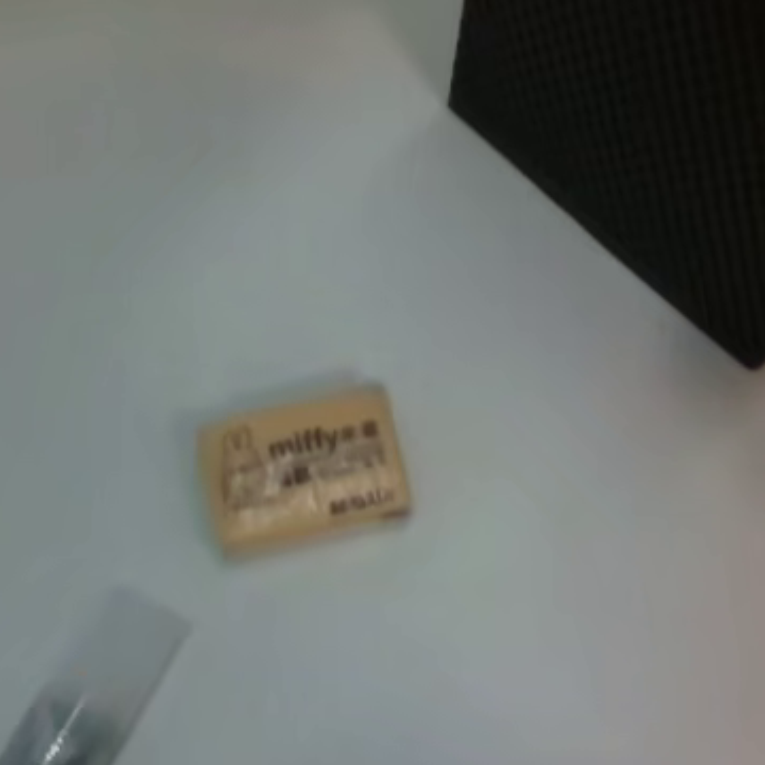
A string stretched from the pen holder located at column 695, row 128 to the eraser located at column 307, row 468 would measure 7.2 cm.
Taking its longest dimension, the eraser measures about 3.1 cm.
The real-world width of the eraser is close to 2.2 cm.
The range from the camera to the eraser is 19.8 cm.
